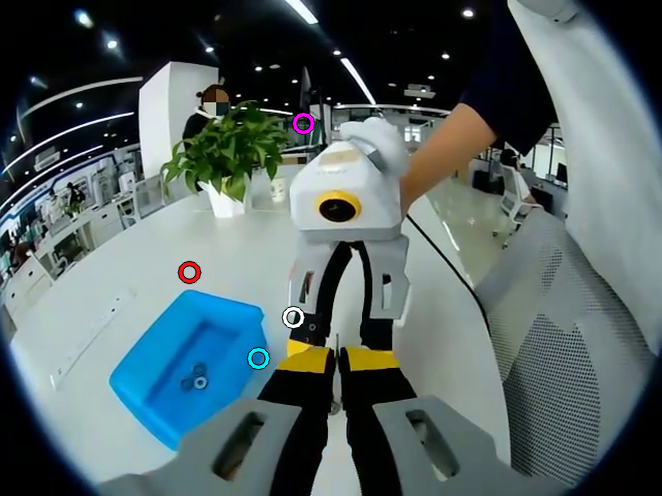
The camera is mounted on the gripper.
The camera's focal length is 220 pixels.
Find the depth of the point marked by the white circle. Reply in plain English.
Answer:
Estimated at 26.3 cm.
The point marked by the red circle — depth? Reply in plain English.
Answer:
35.3 cm from the camera.
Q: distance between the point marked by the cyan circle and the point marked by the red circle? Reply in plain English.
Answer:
That's roughly 26.1 cm.
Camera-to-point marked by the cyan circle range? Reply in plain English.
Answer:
It's about 19.9 cm away.
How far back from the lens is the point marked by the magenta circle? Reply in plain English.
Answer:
I'd estimate 465.3 cm.
